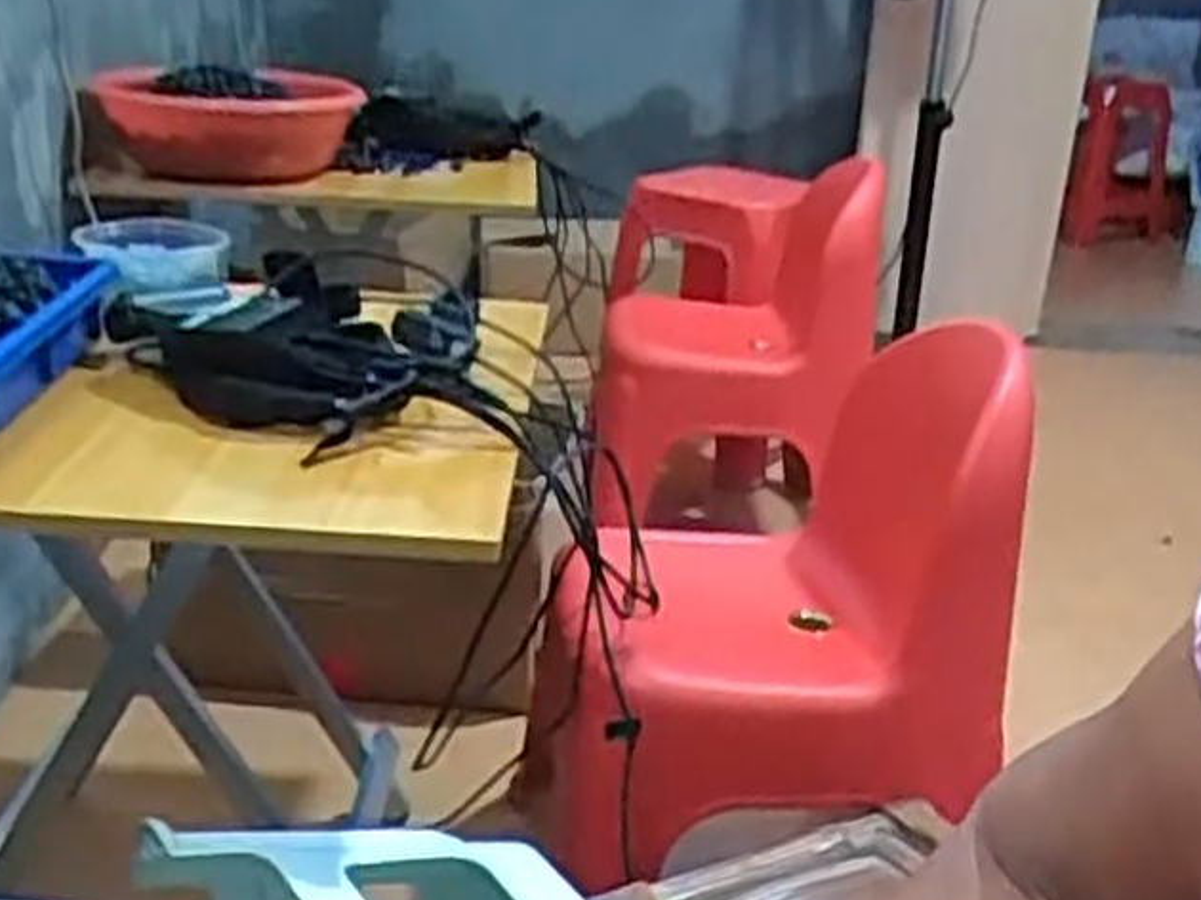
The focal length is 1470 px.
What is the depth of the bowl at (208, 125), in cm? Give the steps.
Edge pixels: (85, 97), (366, 97)
Actual size ≈ 34.3 cm
Size in pixels = 366 - 85 = 281 px
Depth = focal length * actual size / size in pixels = 1470 * 34.3 / 281 = 179.4 cm
